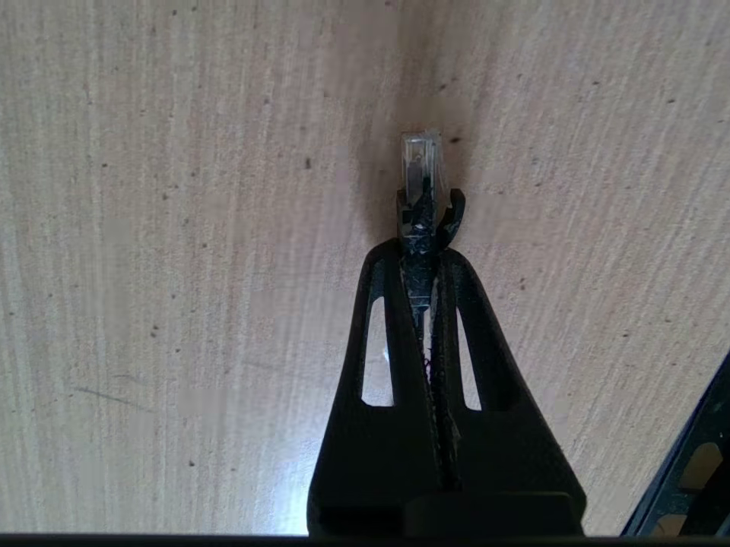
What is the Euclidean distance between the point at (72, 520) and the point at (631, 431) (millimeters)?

192 millimeters.

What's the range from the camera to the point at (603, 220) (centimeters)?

12.7 centimeters.

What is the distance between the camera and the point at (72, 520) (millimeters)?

172 millimeters.

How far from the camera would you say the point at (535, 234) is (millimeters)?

126 millimeters.

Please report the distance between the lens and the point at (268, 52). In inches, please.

4.3 inches.

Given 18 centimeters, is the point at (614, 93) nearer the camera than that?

Yes.

